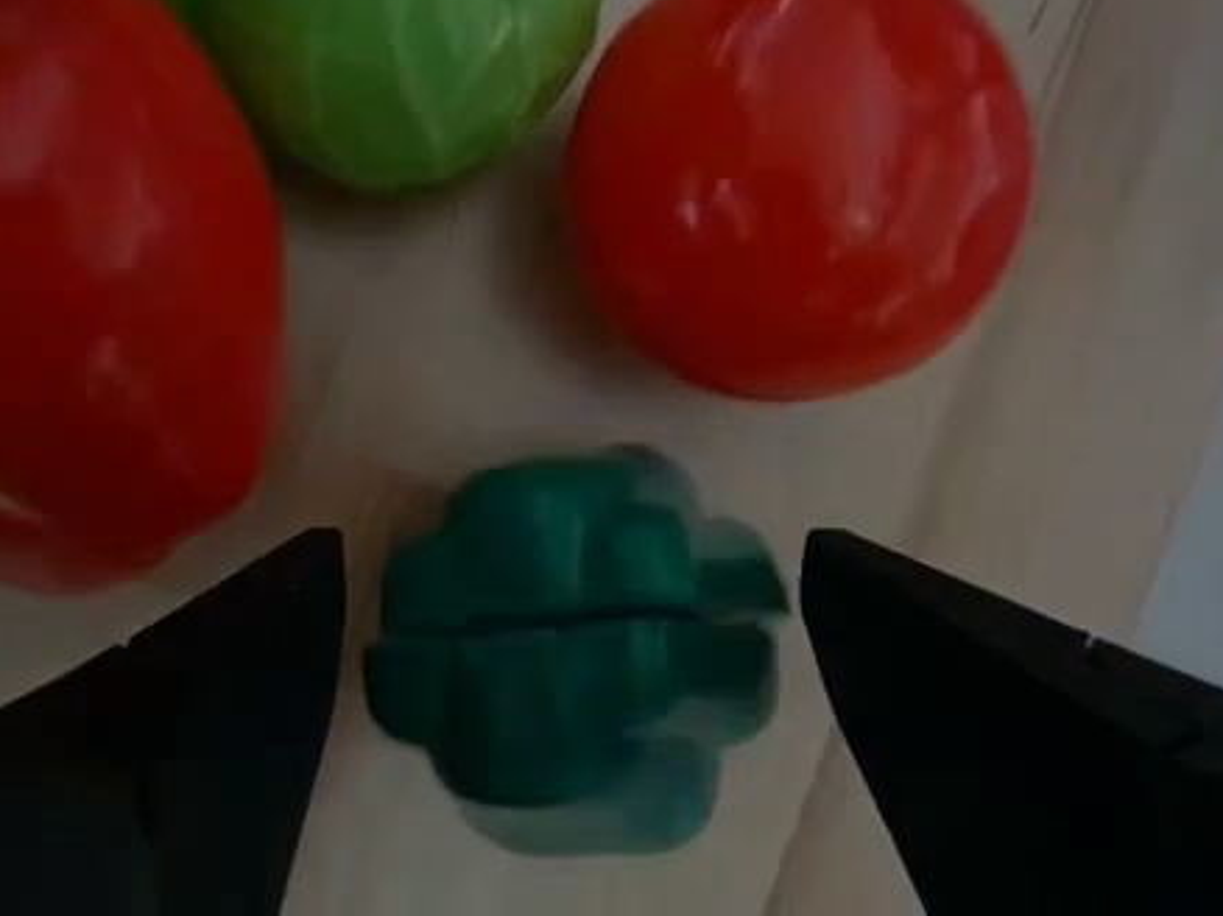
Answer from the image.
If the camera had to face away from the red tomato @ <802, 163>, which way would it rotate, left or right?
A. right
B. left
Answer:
B. left
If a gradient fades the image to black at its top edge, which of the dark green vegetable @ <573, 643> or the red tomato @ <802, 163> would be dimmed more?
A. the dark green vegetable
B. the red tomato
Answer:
B. the red tomato
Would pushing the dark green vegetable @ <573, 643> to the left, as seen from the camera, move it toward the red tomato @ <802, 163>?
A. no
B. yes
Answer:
A. no
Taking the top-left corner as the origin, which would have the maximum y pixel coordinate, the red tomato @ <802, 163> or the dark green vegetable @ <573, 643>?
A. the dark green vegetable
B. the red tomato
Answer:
A. the dark green vegetable
